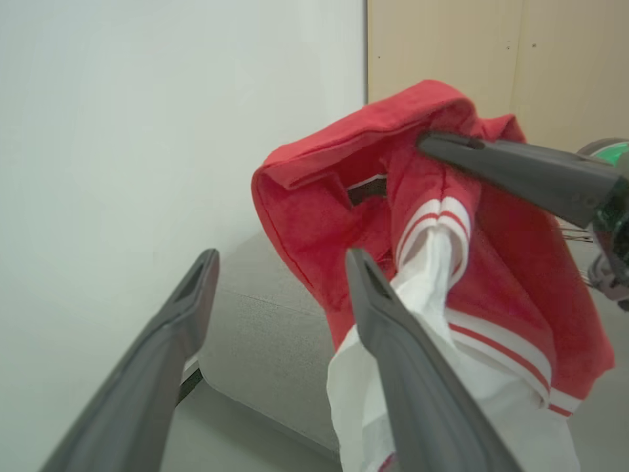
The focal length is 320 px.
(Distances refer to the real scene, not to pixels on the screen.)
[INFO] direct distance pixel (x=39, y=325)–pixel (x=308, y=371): 39 cm
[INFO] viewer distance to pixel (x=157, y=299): 61 cm
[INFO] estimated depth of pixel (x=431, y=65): 118 cm
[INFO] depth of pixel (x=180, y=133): 59 cm
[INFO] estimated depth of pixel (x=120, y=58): 46 cm
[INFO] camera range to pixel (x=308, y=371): 46 cm
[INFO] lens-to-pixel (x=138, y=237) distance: 55 cm
